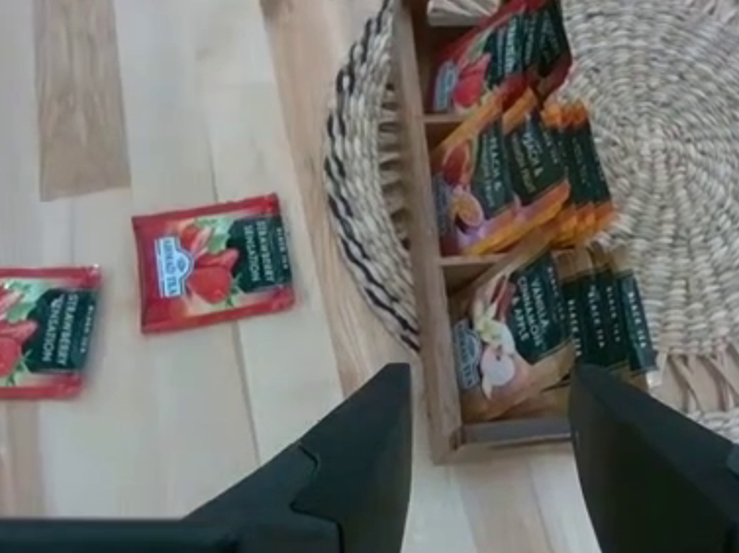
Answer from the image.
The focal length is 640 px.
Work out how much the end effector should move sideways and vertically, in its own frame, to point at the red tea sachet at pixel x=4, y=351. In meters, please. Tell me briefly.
You'd move 0.213 m left and 0.082 m down.
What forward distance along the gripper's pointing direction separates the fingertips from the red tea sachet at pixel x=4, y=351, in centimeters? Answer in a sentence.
Moving straight along its axis, the tool tip reaches the level of the red tea sachet at pixel x=4, y=351 after 17.0 cm.
